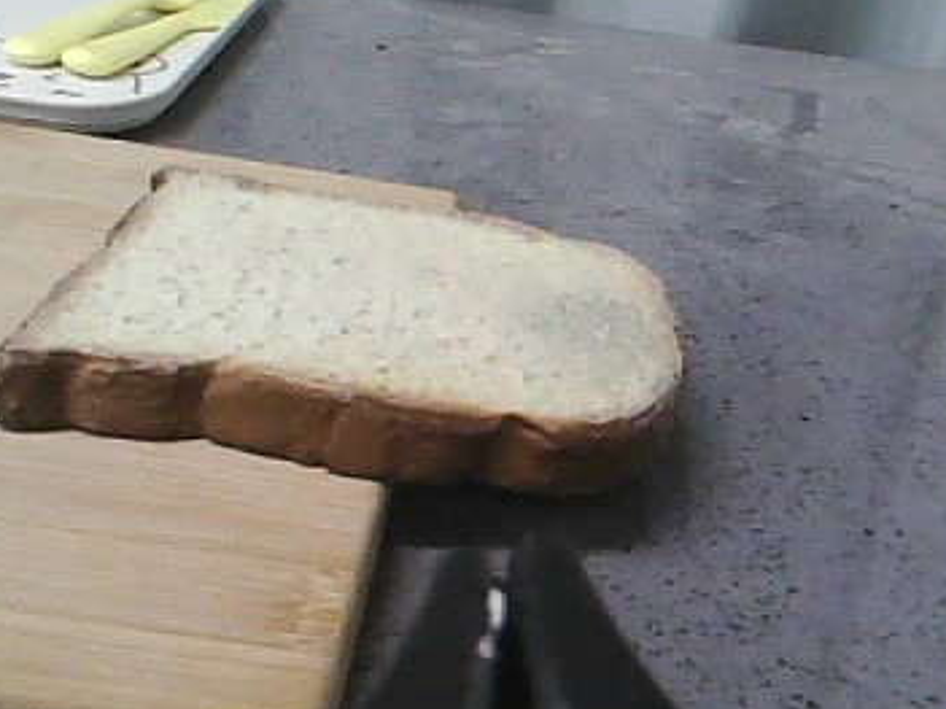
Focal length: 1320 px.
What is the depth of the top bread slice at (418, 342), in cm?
28.5
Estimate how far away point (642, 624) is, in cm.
26.2
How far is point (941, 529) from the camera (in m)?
0.307
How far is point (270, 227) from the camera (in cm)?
32.9
